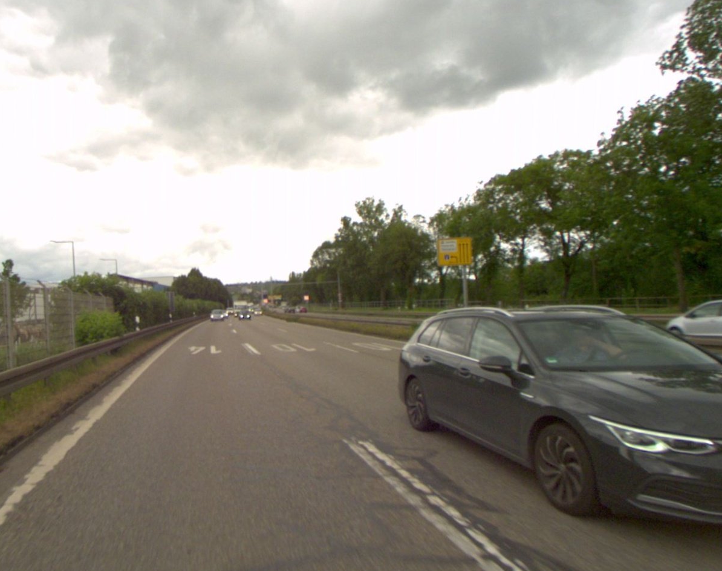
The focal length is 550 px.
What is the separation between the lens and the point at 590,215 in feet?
151

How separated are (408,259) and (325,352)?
52657mm

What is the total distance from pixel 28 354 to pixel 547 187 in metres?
47.2

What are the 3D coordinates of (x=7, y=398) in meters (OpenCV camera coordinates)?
(-4.57, 1.47, 6.20)

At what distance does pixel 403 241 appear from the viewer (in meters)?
71.6

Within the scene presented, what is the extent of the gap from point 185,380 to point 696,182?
32.7 meters

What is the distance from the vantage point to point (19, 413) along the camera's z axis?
6.66 m

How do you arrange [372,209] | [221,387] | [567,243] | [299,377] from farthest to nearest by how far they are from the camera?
[372,209] → [567,243] → [299,377] → [221,387]

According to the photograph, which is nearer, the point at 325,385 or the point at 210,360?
the point at 325,385

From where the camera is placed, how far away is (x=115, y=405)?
28.8 feet

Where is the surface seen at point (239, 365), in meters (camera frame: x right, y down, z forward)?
(-3.36, 2.22, 14.79)

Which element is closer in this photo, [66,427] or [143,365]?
[66,427]

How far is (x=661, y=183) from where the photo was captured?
32524mm

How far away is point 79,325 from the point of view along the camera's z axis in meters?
14.4

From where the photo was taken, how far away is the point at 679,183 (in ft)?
109

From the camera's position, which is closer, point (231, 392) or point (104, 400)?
point (104, 400)

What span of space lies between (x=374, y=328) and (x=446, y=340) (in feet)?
81.0

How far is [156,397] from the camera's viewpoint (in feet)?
31.9

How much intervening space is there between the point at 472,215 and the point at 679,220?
99.5 feet

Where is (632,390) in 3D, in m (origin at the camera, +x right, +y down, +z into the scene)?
(2.19, 0.92, 5.54)

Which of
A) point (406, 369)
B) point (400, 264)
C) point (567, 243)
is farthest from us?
point (400, 264)

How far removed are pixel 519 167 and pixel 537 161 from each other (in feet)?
8.51

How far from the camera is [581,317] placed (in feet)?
131
